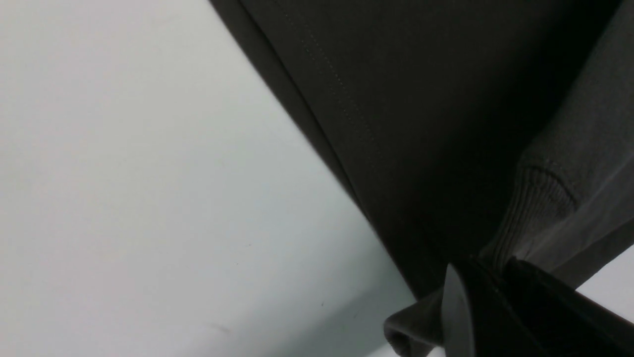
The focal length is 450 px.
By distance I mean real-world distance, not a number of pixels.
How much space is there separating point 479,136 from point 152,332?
0.674 ft

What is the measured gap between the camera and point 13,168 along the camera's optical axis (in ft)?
0.759

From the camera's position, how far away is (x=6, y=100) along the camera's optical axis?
23.0 centimetres

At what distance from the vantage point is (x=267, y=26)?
0.238 m

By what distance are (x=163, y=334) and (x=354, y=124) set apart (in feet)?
0.497

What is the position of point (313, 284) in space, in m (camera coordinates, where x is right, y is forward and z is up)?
(-0.003, 0.243, -0.055)

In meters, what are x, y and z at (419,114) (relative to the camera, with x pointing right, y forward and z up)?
(0.055, 0.246, 0.038)

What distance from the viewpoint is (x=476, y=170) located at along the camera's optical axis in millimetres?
249

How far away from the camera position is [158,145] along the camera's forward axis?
237 mm

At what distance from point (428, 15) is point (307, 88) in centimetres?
7.8

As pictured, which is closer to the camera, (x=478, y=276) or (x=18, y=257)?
(x=478, y=276)

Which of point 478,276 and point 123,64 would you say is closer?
point 478,276

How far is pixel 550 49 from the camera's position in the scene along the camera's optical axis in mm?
250

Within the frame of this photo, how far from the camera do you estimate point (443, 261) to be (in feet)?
0.811

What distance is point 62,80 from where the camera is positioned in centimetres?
23.2

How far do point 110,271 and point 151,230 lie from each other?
0.030m
